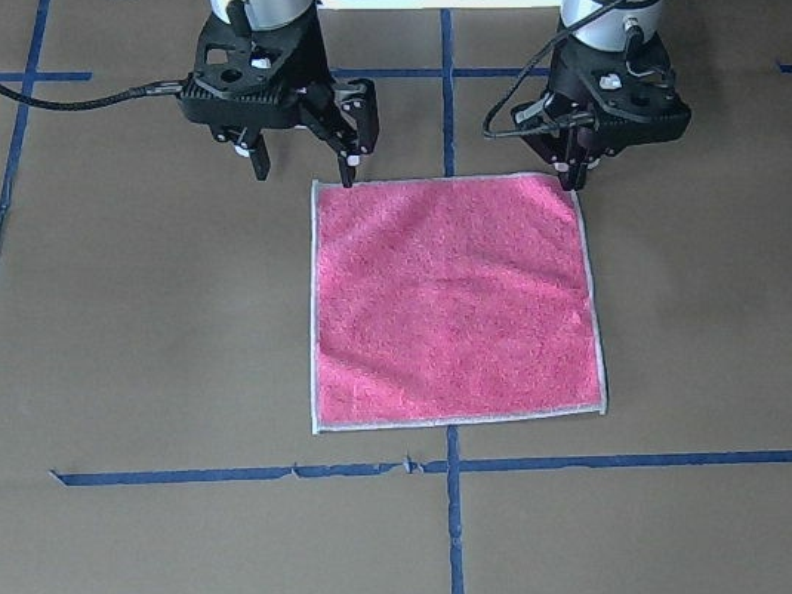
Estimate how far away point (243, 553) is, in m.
0.800
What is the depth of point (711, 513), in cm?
82.9
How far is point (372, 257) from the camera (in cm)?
90.3
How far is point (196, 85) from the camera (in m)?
0.725
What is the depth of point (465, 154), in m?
0.961
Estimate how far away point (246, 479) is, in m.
0.822
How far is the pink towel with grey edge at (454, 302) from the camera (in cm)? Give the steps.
Actual size ~ 25.0 cm
Opposite edges: (310, 307), (597, 297)
Apparent size = sqrt((597 - 310)**2 + (307 - 297)**2) = 287 px
Focal length ~ 1020 px
Depth = focal length * actual size / apparent size = 1020 * 25.0 / 287 = 88.9 cm
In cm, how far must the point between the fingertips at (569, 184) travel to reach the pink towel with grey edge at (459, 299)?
15.5
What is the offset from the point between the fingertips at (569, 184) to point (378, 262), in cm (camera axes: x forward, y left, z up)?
-3.9, 17.1, -7.5
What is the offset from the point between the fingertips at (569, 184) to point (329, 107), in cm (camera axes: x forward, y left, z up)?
-12.2, 19.8, 4.3
